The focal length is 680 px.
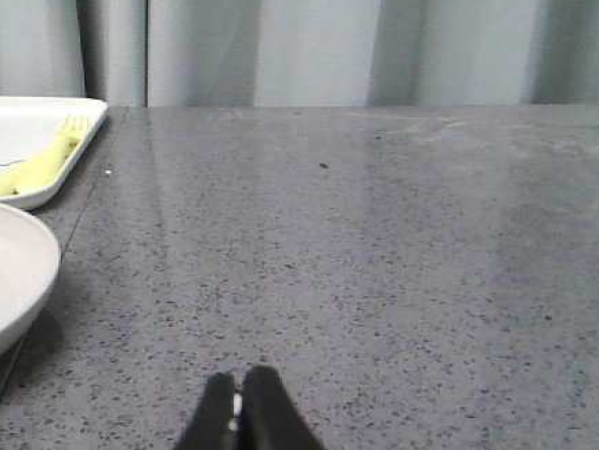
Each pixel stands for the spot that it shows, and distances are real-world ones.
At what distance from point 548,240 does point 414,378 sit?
178 millimetres

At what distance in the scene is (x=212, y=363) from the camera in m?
0.285

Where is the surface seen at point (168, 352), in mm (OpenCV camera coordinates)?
(-57, 55, 290)

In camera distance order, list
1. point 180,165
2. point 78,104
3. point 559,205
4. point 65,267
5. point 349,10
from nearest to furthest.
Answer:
1. point 65,267
2. point 559,205
3. point 180,165
4. point 78,104
5. point 349,10

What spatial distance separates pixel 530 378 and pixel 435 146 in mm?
332

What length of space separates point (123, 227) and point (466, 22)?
0.461m

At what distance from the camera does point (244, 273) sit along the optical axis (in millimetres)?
362

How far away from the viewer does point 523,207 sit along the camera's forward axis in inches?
18.55

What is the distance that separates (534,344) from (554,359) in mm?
13

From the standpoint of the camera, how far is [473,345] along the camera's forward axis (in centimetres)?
31.1

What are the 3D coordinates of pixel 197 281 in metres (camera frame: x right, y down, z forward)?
(-0.053, 0.029, 0.349)

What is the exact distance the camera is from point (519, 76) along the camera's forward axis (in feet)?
2.431

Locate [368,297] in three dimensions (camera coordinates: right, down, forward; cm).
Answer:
(3.4, 3.6, 34.5)

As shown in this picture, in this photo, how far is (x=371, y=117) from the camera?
685 mm

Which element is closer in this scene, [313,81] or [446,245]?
[446,245]

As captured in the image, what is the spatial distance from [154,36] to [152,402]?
484 mm

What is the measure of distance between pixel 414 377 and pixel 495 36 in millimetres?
528

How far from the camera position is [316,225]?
0.425m

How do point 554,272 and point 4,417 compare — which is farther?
point 554,272

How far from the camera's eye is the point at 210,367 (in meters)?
0.282

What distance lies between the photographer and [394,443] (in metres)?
0.248

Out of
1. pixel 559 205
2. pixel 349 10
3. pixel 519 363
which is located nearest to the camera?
pixel 519 363

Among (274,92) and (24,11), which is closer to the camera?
(24,11)
